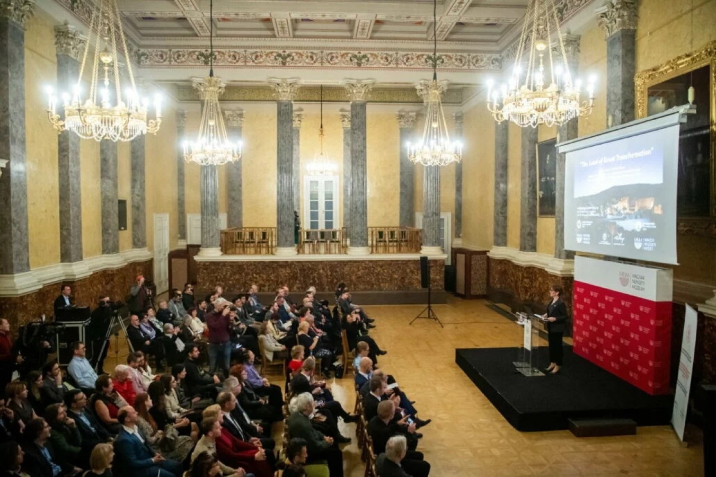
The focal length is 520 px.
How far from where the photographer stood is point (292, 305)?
35.0ft

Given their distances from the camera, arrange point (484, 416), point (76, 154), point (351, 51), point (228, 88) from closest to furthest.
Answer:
point (484, 416)
point (76, 154)
point (351, 51)
point (228, 88)

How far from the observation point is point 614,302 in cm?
738

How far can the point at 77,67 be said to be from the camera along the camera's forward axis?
9.90 m

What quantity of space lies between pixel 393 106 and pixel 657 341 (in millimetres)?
13030

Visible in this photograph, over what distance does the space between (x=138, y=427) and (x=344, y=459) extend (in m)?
2.09

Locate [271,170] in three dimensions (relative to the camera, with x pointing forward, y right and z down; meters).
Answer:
(18.17, -3.02, -2.37)

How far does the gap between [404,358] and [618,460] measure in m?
4.07

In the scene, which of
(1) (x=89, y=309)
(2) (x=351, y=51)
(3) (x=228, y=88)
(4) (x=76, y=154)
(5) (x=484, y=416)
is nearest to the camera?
(5) (x=484, y=416)

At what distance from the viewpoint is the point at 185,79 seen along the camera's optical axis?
13336 millimetres

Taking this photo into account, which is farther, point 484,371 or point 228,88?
point 228,88

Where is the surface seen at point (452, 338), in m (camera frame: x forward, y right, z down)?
(10.21, 1.85, 1.96)

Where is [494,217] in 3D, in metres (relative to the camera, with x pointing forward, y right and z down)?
(14.08, 3.68, -0.58)

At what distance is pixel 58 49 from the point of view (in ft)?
31.0

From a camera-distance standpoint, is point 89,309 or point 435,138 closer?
point 89,309

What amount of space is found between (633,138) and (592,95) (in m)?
0.80

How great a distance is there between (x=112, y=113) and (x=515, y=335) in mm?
8201

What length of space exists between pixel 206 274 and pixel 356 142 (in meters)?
5.29

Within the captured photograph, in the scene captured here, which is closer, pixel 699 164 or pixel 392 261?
pixel 699 164

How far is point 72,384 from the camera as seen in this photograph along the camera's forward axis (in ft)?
20.2

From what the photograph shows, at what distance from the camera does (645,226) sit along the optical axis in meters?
6.50

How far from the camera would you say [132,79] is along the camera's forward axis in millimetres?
6504

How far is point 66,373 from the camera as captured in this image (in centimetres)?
750
